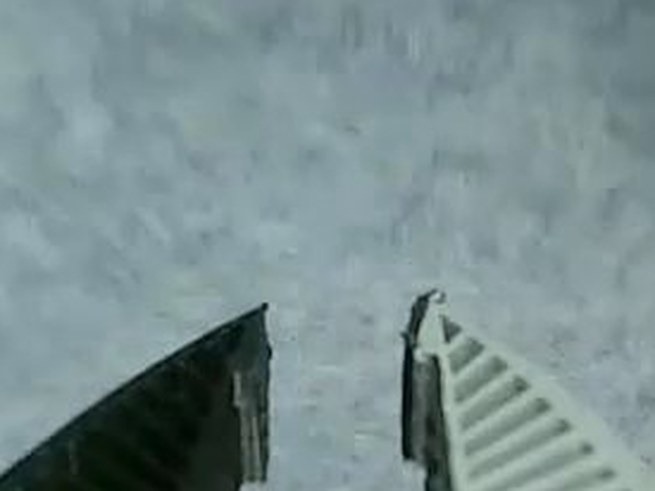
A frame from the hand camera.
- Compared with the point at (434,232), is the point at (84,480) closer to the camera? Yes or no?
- Yes
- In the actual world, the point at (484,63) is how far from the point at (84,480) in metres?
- 0.120 m
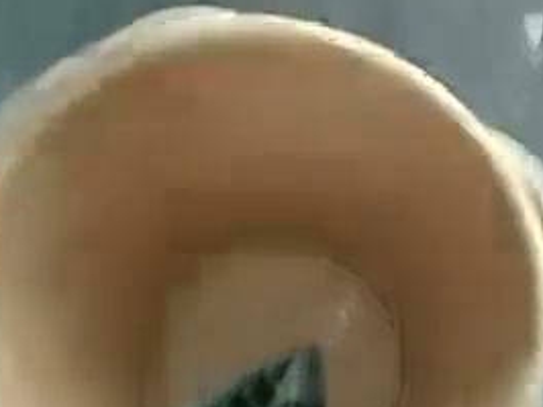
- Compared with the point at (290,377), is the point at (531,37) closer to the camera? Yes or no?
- No
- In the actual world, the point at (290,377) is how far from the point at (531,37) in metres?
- 0.252 m
